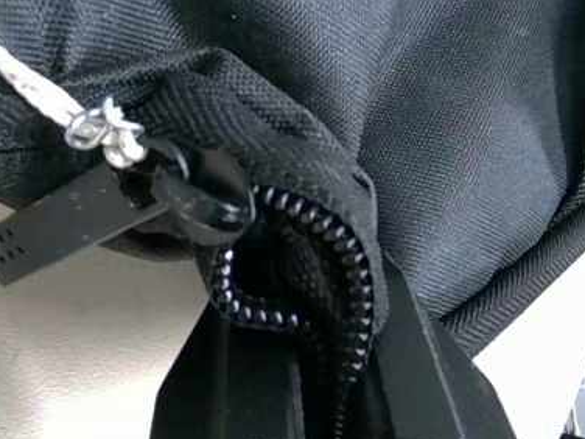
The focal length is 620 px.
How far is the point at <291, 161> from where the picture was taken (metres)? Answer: 0.06 metres
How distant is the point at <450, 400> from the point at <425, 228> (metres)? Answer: 0.04 metres
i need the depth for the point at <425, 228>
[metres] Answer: 0.10 metres
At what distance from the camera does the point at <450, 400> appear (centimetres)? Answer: 6 centimetres
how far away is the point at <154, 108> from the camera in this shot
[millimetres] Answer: 68 millimetres
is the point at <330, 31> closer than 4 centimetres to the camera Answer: no
